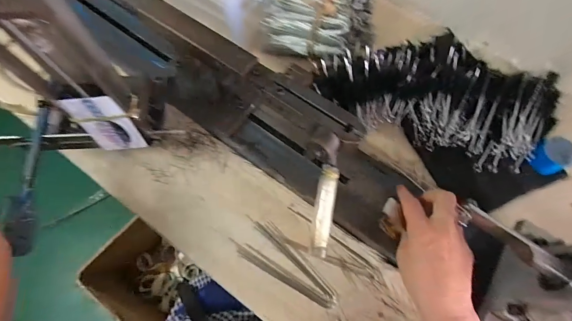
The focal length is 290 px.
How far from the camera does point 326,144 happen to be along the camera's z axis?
0.287m

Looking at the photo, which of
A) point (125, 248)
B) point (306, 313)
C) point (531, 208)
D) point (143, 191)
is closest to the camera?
point (306, 313)

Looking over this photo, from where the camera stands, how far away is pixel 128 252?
923 millimetres

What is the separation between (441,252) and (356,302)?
5.74 inches

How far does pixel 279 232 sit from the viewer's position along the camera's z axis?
416 millimetres

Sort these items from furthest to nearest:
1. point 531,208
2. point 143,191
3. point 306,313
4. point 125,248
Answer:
point 125,248, point 531,208, point 143,191, point 306,313

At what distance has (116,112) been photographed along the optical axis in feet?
1.025

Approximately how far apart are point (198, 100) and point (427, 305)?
0.391m

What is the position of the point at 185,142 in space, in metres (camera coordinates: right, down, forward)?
(-0.158, -0.029, 0.456)

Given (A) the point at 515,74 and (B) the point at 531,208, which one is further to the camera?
(B) the point at 531,208

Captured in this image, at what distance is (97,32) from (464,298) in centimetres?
60.1

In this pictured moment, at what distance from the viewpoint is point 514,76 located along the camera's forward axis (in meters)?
0.395

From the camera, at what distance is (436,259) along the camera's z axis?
0.980ft

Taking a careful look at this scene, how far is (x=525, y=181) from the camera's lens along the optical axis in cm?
44.6

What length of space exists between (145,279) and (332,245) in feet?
2.485

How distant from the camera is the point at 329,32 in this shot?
1.534 feet

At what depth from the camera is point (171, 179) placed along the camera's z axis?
0.433 m

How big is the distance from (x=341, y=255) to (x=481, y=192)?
0.797 feet

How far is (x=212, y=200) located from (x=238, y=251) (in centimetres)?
8.4

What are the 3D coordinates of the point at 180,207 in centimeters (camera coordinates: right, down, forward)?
(-15.1, 6.8, 41.7)

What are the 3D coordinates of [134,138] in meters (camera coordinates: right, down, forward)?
(-0.182, -0.027, 0.349)

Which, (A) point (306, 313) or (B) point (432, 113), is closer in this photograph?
(A) point (306, 313)

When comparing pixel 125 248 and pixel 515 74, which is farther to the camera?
pixel 125 248
